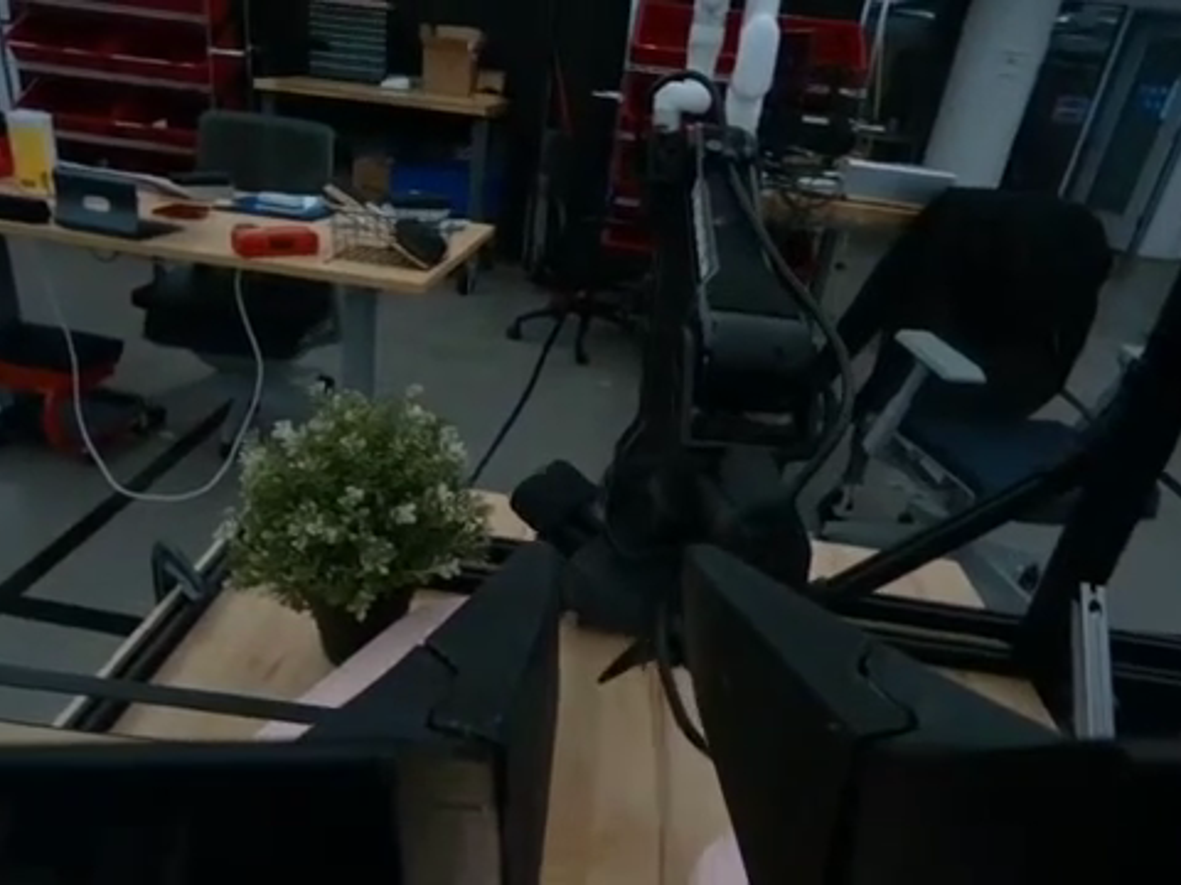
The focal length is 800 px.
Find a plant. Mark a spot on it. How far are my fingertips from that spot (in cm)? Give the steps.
Where the fingertips would meet: pixel (625, 590), depth ≈ 11.0 cm
Plant: pixel (357, 524), depth ≈ 54.2 cm
Ahead = object depth − fingertip depth = 54.2 − 11.0 = 43.2 cm
Right of the fingertips ≈ -14.1 cm
Down from the fingertips ≈ 3.1 cm
Total distance = √(ahead² + right² + down²) = √(43.2² + (-14.1)² + 3.1²) = 45.5 cm
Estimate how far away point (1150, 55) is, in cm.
463.2
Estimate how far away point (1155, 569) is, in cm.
273.8
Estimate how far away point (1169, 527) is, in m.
3.01
